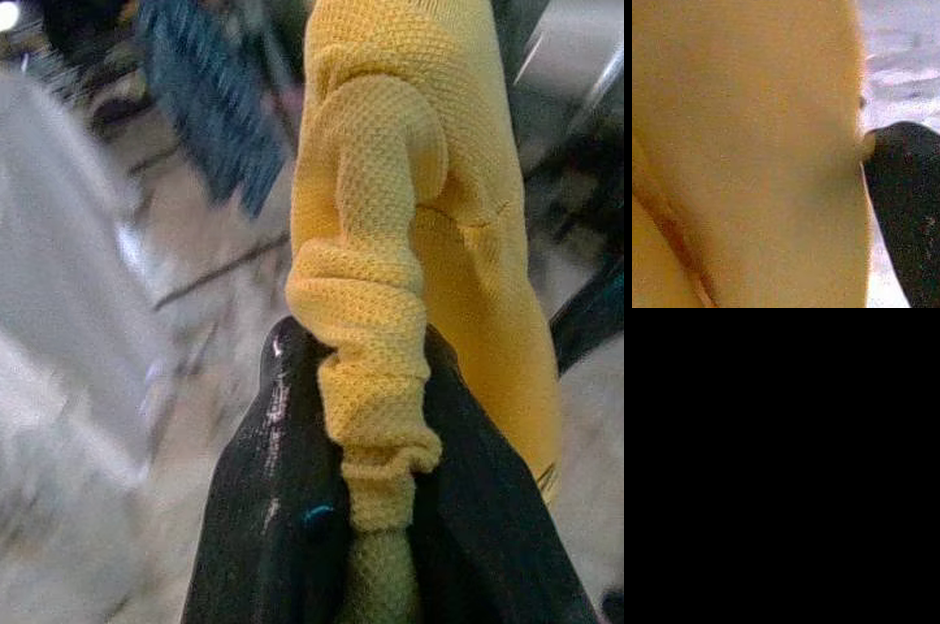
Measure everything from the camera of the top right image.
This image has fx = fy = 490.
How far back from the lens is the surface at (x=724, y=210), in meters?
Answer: approximately 0.108 m
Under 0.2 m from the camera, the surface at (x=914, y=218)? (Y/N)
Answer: Y
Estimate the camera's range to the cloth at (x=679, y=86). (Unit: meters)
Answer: approximately 0.093 m
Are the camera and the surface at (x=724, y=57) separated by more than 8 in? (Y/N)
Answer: N
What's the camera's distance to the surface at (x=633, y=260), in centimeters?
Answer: approximately 11.1 cm
